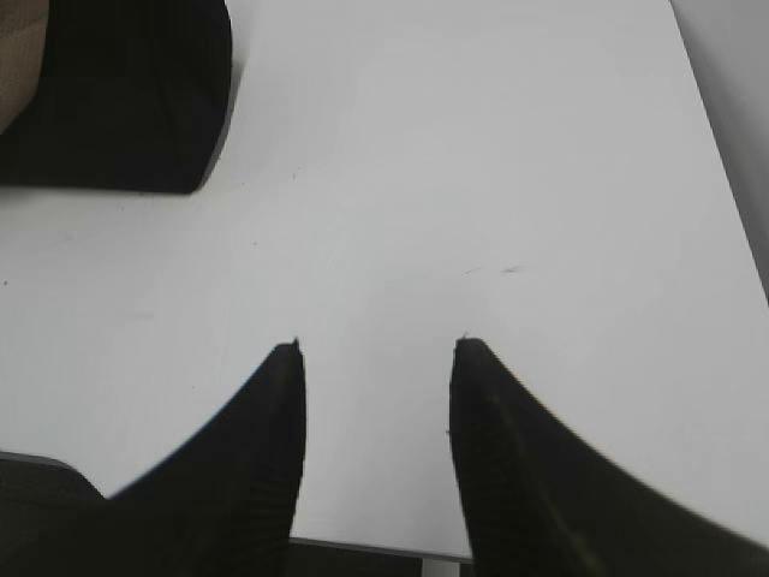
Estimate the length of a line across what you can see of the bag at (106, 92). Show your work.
Real size ≈ 11.6 cm
Edges: (36, 89), (228, 98)
Size in the image = √((228 − 36)² + (98 − 89)²) = 192 px
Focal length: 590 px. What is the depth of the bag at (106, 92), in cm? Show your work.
Depth = focal length × real size ÷ size in the image = 590 × 11.6 ÷ 192 = 35.6 cm
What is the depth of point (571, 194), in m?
0.414
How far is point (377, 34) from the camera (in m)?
0.502
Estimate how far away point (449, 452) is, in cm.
31.4
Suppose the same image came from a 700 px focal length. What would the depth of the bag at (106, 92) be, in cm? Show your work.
Depth = focal length × real size ÷ size in the image = 700 × 11.6 ÷ 192 = 42.3 cm
